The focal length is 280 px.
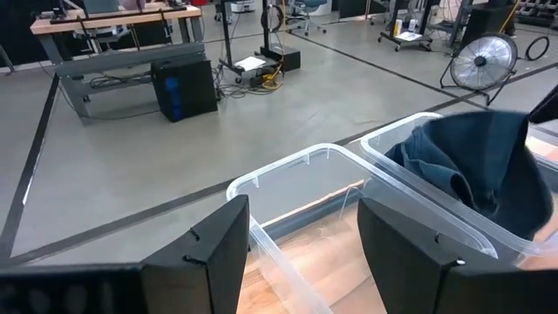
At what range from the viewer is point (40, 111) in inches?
116.63

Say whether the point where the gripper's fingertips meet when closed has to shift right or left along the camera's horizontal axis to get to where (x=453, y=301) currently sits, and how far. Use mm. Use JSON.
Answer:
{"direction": "right", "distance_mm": 25}

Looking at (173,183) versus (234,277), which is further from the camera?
(173,183)

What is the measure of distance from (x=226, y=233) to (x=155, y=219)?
1828 mm

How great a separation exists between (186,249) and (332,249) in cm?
42.5

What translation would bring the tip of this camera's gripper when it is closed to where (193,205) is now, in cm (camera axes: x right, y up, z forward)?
(-57.4, -27.7, 168.9)

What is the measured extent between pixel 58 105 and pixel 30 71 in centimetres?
159.9

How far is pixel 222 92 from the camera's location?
3.16 metres

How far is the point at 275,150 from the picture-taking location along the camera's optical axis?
2.29 m

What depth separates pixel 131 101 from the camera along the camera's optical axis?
3.13 m

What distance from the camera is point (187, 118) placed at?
2766mm

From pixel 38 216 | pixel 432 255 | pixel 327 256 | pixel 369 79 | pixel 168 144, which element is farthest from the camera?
pixel 369 79

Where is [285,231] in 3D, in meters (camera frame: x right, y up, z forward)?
(0.007, -0.121, 0.473)

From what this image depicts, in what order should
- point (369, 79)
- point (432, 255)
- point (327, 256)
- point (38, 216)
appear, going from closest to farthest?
point (432, 255), point (327, 256), point (38, 216), point (369, 79)

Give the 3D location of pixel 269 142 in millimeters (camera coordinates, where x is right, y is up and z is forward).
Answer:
(-99, 139, 2396)

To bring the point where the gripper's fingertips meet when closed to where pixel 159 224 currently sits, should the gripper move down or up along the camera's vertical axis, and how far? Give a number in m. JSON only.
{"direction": "down", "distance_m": 0.371}

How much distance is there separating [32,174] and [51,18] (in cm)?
132.2

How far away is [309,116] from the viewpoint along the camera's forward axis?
2.74m

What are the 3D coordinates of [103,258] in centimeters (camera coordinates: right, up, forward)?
(-94.1, -52.6, 147.6)

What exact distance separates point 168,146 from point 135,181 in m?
0.45

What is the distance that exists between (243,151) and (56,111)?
223.1cm

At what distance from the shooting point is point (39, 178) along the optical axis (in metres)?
2.04

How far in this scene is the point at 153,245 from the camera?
5.065ft

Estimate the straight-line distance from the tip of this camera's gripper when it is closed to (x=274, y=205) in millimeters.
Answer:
323

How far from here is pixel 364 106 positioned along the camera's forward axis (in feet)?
9.46

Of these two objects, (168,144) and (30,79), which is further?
(30,79)

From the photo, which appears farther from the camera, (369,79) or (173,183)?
(369,79)
